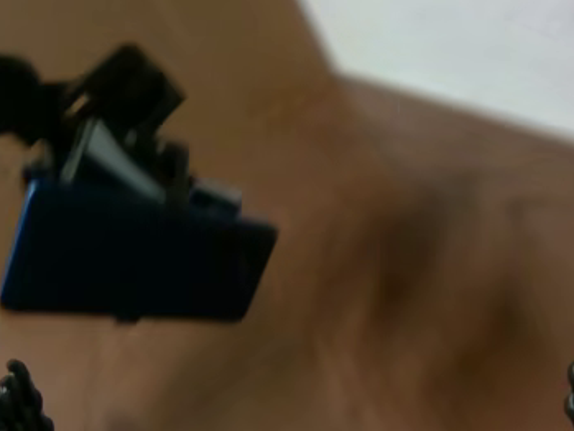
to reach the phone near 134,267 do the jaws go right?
no
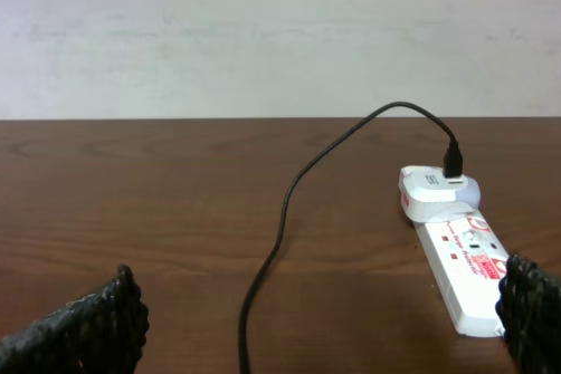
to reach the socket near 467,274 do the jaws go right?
yes
